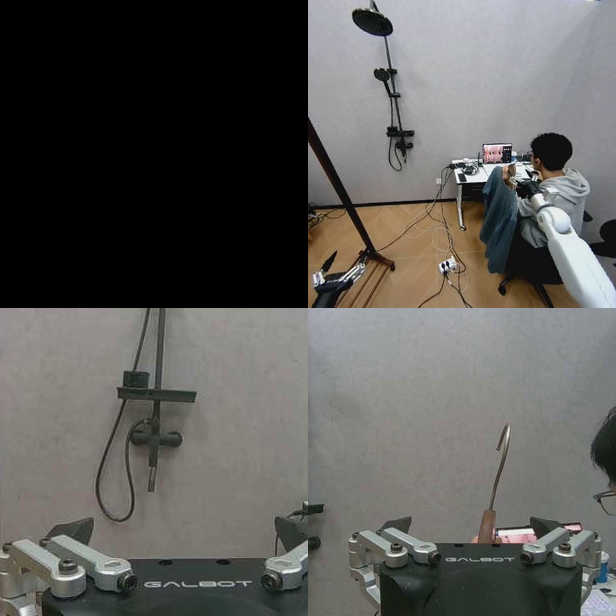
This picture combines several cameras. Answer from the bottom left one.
- Distance of pixel <116, 413> from the lens? No need to be exact.
- Roughly 1.5 m.
- Find the depth of pixel <305, 331>. No need to be exact.
- Roughly 1.4 m.
- Give the depth of pixel <67, 354> relative to the camera. No need to be exact.
- Roughly 1.5 m.
